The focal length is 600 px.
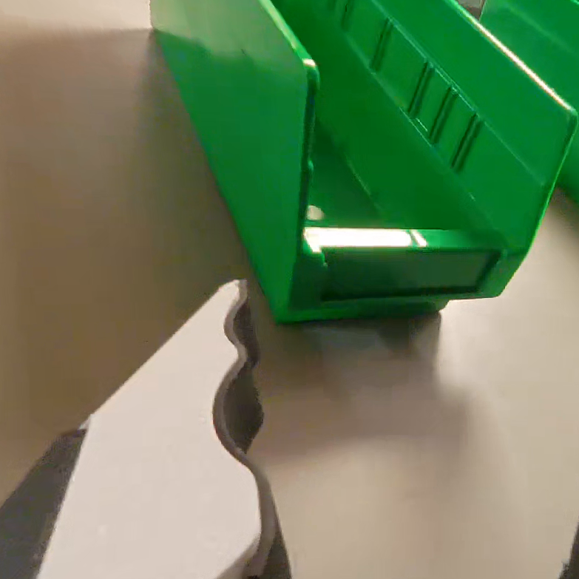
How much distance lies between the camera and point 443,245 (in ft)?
0.70

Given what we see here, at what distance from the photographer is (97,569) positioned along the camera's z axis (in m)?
0.07

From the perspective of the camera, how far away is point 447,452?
8.08 inches

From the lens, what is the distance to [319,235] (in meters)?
0.20

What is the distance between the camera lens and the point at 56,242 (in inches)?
9.97

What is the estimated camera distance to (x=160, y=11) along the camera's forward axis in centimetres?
36.9

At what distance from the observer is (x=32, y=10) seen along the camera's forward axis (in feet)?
1.30

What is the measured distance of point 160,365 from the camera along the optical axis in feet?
0.36

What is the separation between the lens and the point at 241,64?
0.741 feet
